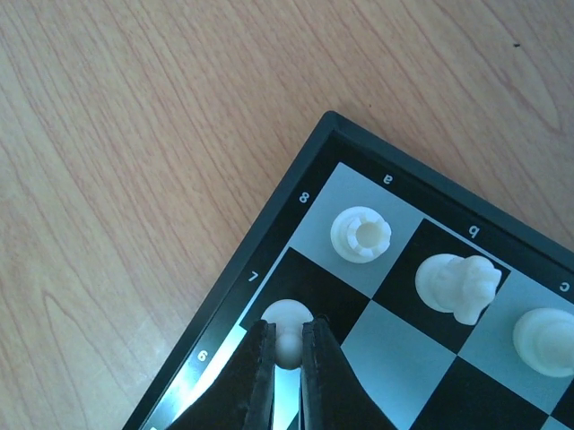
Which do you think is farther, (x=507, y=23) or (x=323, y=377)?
(x=507, y=23)

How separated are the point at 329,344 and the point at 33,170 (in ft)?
0.469

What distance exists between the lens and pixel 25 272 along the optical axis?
0.143 meters

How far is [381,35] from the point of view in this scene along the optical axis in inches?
5.31

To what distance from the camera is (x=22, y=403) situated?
5.49 inches

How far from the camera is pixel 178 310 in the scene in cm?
13.6

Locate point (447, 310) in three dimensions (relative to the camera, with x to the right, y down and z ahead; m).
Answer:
(0.048, 0.029, 0.105)

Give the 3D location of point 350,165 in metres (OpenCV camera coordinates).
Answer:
(0.021, -0.016, 0.116)

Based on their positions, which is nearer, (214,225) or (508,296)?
(508,296)

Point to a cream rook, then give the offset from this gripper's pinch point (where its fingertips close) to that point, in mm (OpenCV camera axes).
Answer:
(360, 235), offset (18, -29, -6)

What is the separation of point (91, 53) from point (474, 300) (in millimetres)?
167

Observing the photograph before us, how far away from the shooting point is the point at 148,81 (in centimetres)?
14.3

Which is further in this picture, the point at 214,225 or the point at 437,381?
the point at 214,225

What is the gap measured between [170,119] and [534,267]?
13.9 centimetres

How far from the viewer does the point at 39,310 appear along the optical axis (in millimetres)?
141

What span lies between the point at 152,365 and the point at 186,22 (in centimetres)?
13.8

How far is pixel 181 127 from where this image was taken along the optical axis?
0.140 meters

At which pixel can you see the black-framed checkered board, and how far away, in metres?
(279, 235), 0.117 metres

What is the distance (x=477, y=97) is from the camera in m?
0.130
